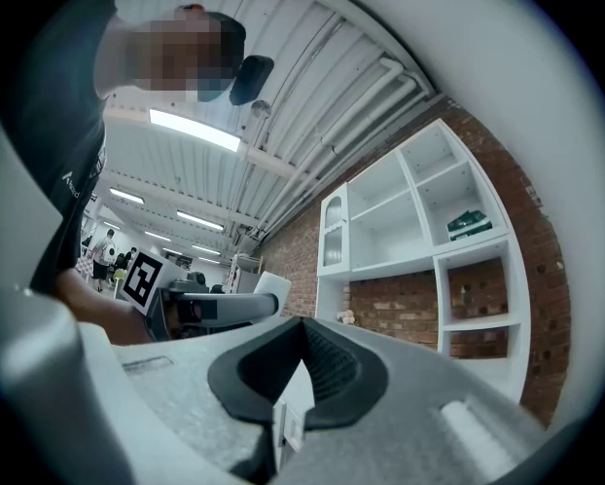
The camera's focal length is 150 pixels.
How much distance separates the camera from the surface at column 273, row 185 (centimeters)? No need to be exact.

253 centimeters

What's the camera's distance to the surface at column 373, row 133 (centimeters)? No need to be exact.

116 centimeters

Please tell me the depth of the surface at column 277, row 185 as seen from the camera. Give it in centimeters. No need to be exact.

253 centimeters

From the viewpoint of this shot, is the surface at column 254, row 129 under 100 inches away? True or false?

true

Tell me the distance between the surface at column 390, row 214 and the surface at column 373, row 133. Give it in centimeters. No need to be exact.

99 centimeters

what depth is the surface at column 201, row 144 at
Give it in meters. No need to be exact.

1.75 meters

